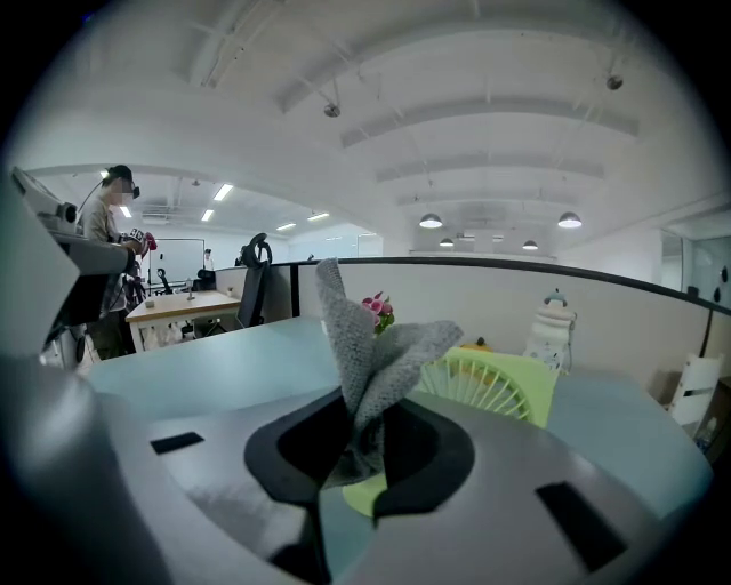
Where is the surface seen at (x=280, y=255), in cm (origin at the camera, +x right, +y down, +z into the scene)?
(-326.3, -162.3, 610.5)

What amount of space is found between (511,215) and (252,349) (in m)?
6.398

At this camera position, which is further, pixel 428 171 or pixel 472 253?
pixel 472 253

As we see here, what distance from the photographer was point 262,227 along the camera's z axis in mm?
5176

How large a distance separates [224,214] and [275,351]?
5859 mm

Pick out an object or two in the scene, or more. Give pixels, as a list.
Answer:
- grey cloth (371,354)
- light green fan (490,384)

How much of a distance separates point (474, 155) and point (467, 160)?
0.182m

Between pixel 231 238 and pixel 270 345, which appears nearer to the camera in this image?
pixel 270 345

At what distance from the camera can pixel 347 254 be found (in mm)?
5620

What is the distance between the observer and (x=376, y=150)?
2958mm

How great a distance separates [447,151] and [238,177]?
3.826 m

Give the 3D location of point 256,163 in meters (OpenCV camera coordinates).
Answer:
(-1.466, -1.799, 1.734)

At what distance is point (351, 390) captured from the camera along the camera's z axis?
3.18 inches

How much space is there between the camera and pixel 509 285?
0.361 meters

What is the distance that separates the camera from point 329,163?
2.726 meters

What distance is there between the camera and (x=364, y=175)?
3574mm

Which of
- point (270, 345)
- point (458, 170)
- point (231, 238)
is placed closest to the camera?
point (270, 345)

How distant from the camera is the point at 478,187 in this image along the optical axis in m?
3.562
